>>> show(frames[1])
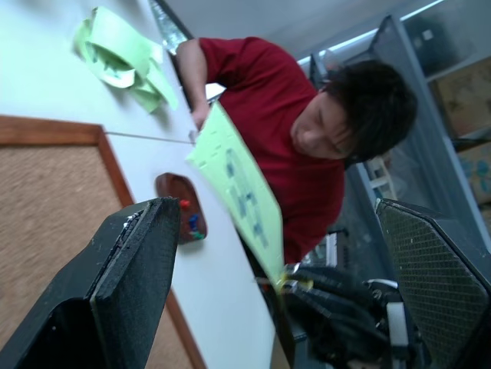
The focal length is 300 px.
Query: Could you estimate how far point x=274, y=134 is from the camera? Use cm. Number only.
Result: 87.7
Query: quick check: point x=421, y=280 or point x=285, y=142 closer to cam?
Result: point x=421, y=280
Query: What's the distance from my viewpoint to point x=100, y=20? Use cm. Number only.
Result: 32.1
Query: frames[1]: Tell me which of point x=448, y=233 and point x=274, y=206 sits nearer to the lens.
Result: point x=448, y=233
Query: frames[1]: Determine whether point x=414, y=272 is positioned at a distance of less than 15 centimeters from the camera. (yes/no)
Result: yes
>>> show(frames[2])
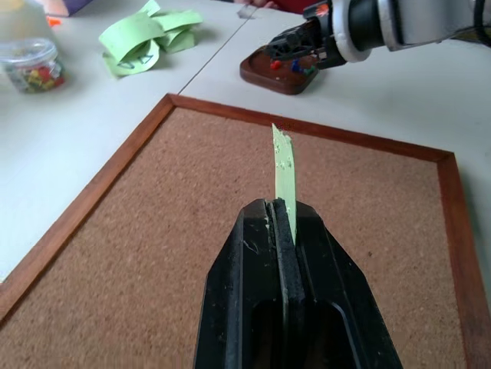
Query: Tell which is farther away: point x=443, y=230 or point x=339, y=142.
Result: point x=339, y=142
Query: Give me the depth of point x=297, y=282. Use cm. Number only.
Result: 6.1
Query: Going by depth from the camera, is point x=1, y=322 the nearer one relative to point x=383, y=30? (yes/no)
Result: yes
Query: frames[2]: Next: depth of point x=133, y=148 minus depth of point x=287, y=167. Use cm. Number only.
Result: 18.9
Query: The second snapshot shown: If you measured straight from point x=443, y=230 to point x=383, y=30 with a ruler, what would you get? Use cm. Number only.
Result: 16.1
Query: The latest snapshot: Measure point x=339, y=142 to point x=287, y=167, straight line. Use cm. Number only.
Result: 21.9
